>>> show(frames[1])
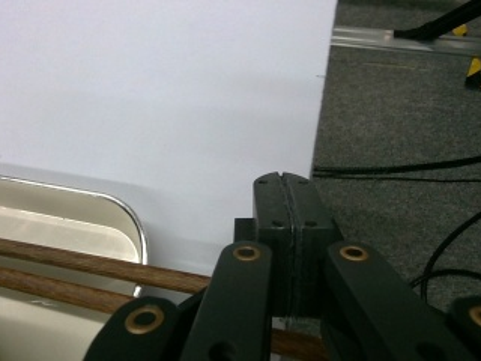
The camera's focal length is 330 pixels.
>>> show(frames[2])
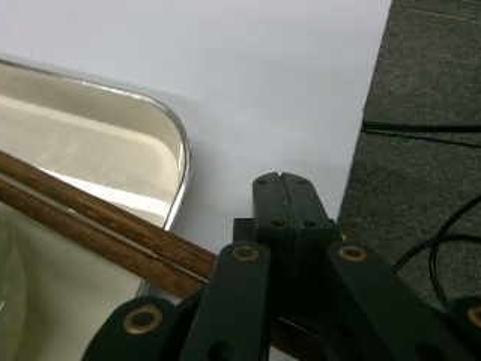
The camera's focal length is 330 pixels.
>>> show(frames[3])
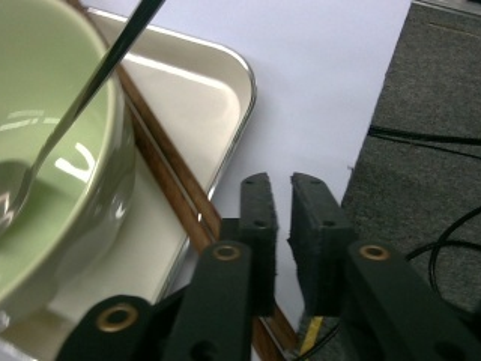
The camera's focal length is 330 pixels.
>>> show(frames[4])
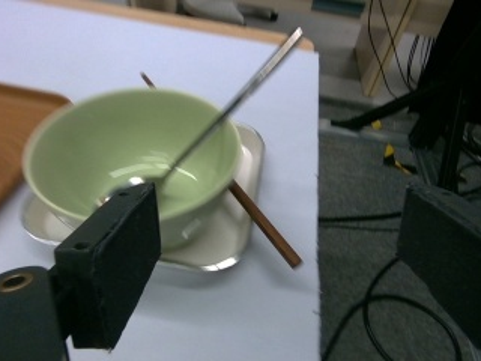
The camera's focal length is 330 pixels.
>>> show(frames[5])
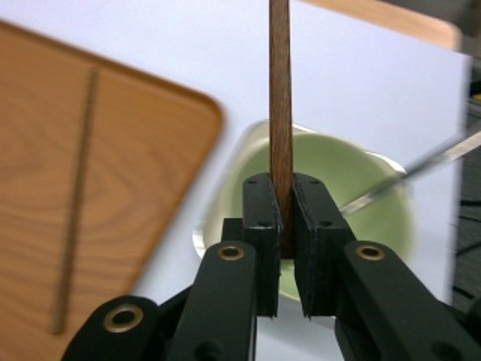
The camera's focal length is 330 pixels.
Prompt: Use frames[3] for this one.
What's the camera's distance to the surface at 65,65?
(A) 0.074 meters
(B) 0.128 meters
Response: (B)

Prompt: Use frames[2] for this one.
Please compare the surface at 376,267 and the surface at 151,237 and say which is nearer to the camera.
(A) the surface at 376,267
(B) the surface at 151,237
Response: (A)

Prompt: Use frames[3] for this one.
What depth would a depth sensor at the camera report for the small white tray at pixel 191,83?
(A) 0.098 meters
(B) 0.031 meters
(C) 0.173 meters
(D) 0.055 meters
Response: (C)

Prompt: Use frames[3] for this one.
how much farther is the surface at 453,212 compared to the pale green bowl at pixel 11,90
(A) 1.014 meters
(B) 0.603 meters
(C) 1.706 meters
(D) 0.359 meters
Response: (B)

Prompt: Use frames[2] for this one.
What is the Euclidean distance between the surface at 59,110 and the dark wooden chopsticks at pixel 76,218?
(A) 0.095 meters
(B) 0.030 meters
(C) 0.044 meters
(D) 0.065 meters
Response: (D)

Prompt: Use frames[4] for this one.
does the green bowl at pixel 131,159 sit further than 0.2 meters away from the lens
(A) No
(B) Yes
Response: (B)

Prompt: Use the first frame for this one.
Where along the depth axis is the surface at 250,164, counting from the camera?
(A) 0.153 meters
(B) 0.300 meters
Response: (A)

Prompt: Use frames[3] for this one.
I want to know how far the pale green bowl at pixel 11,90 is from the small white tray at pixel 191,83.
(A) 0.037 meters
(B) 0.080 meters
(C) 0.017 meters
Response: (B)

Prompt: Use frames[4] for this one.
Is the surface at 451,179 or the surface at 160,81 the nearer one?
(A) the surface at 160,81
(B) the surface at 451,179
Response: (A)

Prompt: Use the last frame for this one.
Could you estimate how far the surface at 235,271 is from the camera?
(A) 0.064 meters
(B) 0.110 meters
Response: (A)

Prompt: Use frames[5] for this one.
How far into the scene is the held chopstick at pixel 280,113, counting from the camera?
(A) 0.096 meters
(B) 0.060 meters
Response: (A)

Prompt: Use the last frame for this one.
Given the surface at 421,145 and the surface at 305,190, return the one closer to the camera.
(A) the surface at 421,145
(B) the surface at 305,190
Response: (B)

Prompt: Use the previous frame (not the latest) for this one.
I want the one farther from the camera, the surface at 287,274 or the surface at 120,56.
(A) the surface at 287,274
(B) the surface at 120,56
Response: (B)

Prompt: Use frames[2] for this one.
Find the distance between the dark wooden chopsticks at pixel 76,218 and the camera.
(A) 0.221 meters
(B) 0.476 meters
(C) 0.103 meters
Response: (C)

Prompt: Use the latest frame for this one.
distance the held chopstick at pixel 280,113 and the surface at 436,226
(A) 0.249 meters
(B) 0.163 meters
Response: (A)

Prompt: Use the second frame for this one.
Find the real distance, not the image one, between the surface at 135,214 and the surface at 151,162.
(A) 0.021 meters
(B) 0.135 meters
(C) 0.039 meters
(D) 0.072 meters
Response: (A)

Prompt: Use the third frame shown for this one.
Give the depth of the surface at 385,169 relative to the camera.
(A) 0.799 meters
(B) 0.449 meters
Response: (A)

